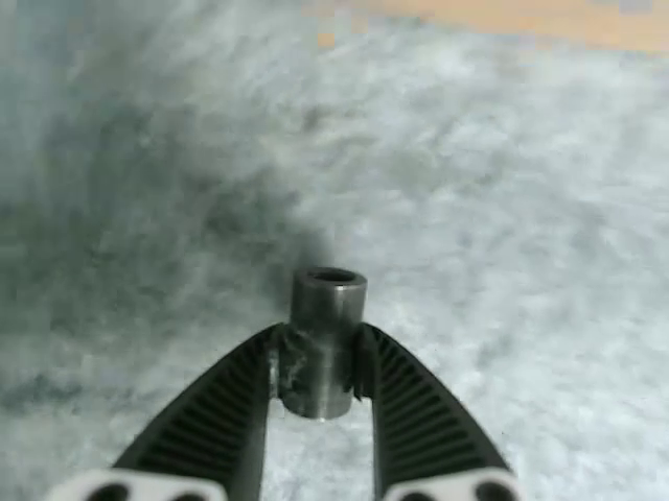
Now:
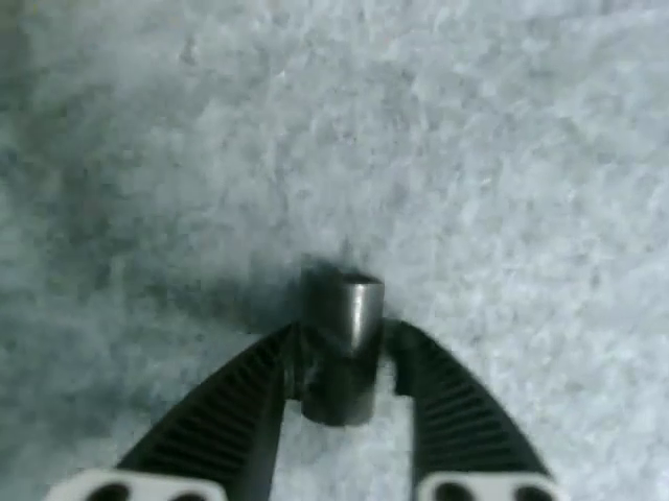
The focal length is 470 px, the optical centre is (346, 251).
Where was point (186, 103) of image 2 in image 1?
[427, 187]
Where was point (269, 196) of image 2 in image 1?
[462, 282]
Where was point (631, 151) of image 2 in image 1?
out of view
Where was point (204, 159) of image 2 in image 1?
[424, 235]
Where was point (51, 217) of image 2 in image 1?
[287, 235]
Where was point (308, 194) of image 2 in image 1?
[494, 292]
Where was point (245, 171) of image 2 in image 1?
[452, 256]
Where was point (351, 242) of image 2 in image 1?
[512, 341]
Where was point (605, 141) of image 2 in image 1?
out of view
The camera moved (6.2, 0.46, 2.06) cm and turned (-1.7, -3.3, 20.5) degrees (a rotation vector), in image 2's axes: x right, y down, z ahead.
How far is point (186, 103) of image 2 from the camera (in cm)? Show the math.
Same point in image 1: (427, 187)
Lens distortion: small
Corrected for the turn = (427, 187) rotated by (1.7, 3.3, -20.5) degrees = (424, 143)
Shift in x = 424 - 186 = 238 px
Pixels from centre = 424 - 346 = 78 px
Depth = (focal length · move right - pixels from centre · move ahead) / shift = (470 · 6.2 - 78 · 2.06) / 238 = (2914 - 160.68) / 238 = 2753.32 / 238 = 11.6 cm
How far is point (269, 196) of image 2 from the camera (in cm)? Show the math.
Same point in image 1: (462, 282)
Lens distortion: small
Corrected for the turn = (462, 282) rotated by (1.7, 3.3, -20.5) degrees = (492, 221)
Shift in x = 492 - 269 = 223 px
Pixels from centre = 492 - 346 = 146 px
Depth = (focal length · move right - pixels from centre · move ahead) / shift = (470 · 6.2 - 146 · 2.06) / 223 = (2914 - 300.76) / 223 = 2613.24 / 223 = 11.7 cm
